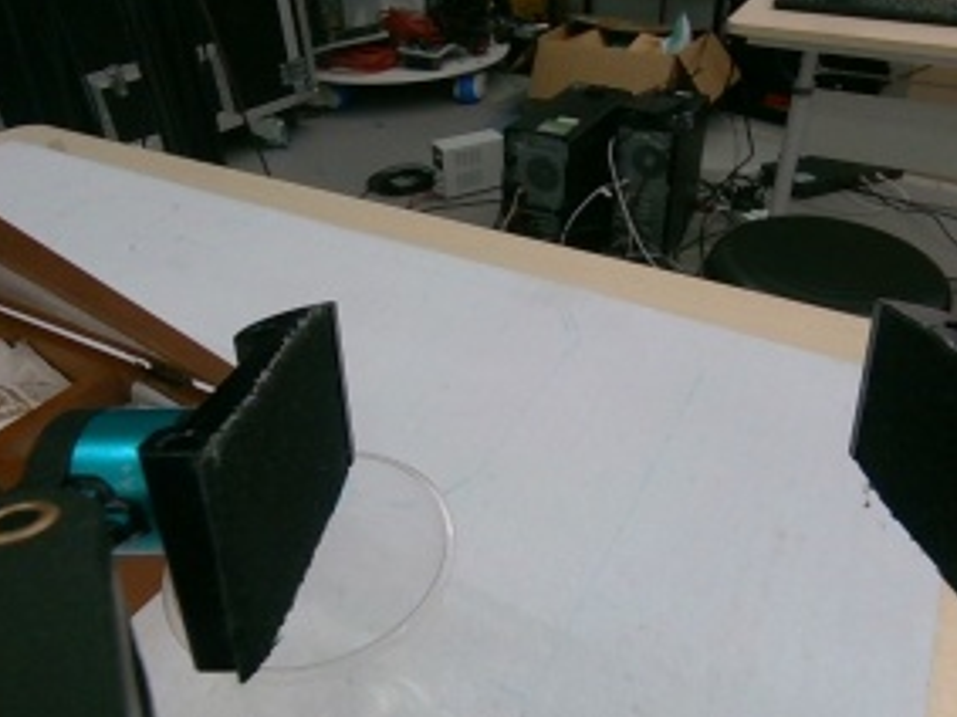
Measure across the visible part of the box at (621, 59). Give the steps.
Actual size ≈ 71.6 cm
Opposite edges: (536, 58), (732, 62)
Size in the image = √((732 − 536)² + (62 − 58)²) = 196 px
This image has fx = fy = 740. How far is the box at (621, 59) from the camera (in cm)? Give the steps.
Depth = focal length × actual size ÷ size in the image = 740 × 71.6 ÷ 196 = 270.3 cm
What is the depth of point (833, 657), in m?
0.263
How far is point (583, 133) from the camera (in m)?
1.696
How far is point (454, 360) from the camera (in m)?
0.402
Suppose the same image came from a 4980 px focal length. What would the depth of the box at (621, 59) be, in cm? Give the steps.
Depth = focal length × actual size ÷ size in the image = 4980 × 71.6 ÷ 196 = 1819.2 cm
